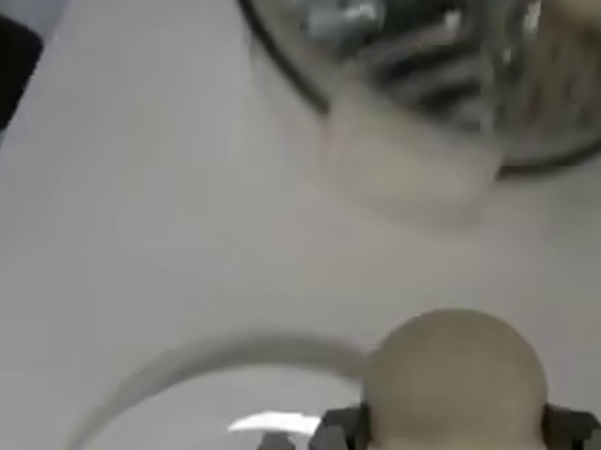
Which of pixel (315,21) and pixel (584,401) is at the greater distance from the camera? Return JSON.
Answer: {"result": "pixel (584,401)"}
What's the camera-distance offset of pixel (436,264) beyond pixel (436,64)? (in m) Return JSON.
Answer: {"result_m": 0.12}
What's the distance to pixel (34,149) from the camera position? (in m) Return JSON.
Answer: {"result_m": 0.49}
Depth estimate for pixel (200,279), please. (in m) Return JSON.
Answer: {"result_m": 0.47}
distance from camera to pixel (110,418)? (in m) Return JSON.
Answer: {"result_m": 0.46}
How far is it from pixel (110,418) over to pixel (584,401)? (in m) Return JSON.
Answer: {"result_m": 0.35}
